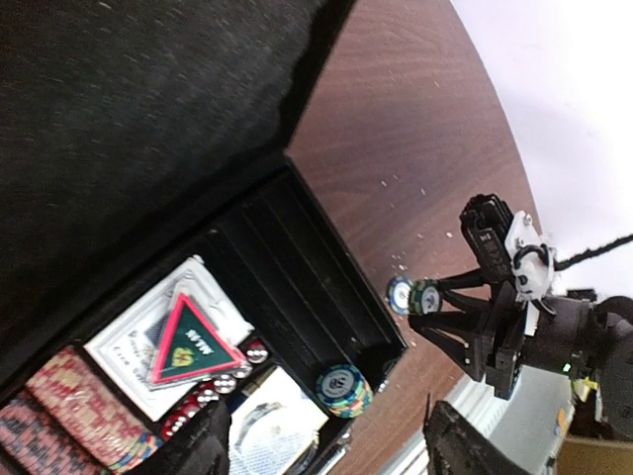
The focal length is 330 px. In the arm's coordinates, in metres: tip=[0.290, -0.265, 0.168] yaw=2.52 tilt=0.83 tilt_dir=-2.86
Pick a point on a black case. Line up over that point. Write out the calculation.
Black case: at (154, 195)
Spot straight below the gripper: (217, 361)
Error right in the picture ≈ -0.048 m
Error up in the picture ≈ 0.093 m
Picture right, in the arm's axes = (cos(yaw), sin(yaw)) = (cos(2.52), sin(2.52)) = (-0.813, 0.582)
Picture up, in the arm's axes = (-sin(yaw), cos(yaw)) = (-0.582, -0.813)
Move = error right × picture right + error up × picture up = -0.048 × (-0.813, 0.582) + 0.093 × (-0.582, -0.813) = (-0.015, -0.104) m
Goal = tip + move = (0.290, -0.265) + (-0.015, -0.104) = (0.275, -0.369) m
Distance to move = √((-0.015)² + (-0.104)²) = 0.105 m
Lined up already (within 0.02 m)? 0.105 ≥ 0.02, so no
